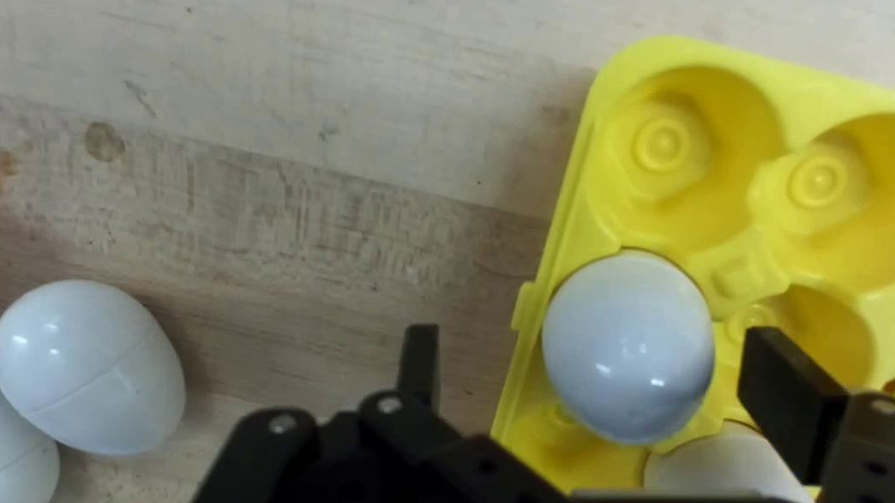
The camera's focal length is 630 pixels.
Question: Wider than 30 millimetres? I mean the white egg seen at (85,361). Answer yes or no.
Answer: Yes.

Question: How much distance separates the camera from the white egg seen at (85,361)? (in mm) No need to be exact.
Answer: 185 millimetres.

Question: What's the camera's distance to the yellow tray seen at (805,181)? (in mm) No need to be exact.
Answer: 181 millimetres.

